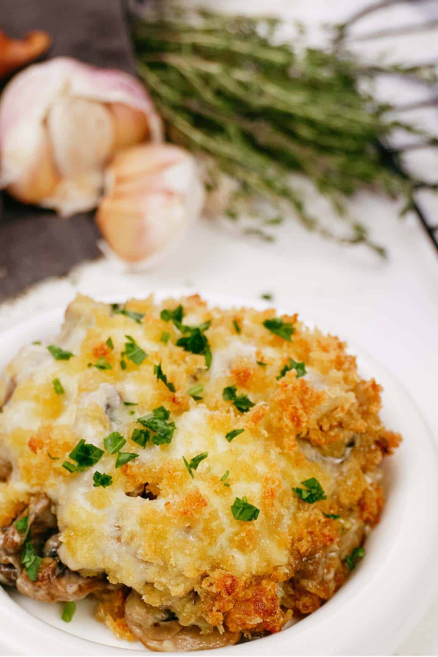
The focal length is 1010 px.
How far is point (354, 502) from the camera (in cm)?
25.7
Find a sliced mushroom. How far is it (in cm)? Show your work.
Location: (169, 630)
Edge pixels: (125, 615), (232, 644)
Apparent size = sqrt((232 - 125)^2 + (644 - 615)^2) = 111 px
True size ≈ 2.7 cm
Depth = focal length * true size / apparent size = 1010 * 2.7 / 111 = 24.6 cm
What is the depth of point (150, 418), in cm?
24.9
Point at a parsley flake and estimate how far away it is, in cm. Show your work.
Location: (31, 560)
Edge pixels: (27, 537), (33, 581)
Apparent size = sqrt((33 - 27)^2 + (581 - 537)^2) = 44 px
True size ≈ 1.1 cm
Depth = focal length * true size / apparent size = 1010 * 1.1 / 44 = 25.2 cm
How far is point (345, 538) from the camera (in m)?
0.256
